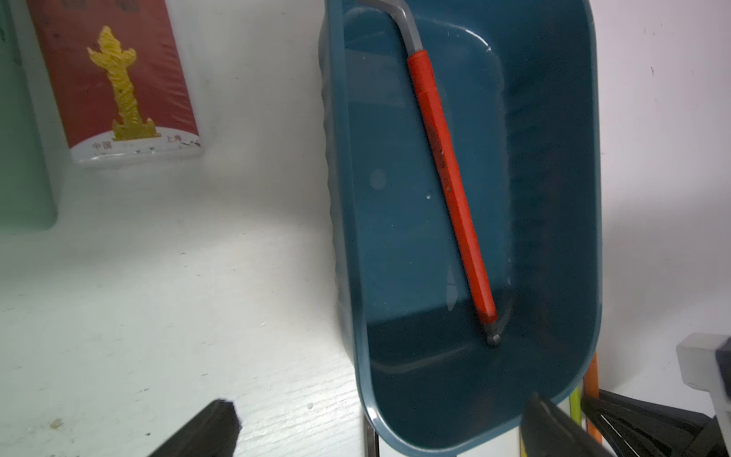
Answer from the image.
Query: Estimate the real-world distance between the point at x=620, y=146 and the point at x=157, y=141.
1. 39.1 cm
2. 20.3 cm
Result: 1
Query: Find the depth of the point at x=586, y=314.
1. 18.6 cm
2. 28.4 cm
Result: 1
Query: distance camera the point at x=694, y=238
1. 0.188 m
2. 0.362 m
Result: 2
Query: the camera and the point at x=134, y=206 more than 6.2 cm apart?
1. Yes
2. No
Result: 1
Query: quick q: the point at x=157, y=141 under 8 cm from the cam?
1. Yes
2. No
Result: 2
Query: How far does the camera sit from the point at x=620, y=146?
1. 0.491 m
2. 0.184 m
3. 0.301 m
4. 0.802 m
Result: 3
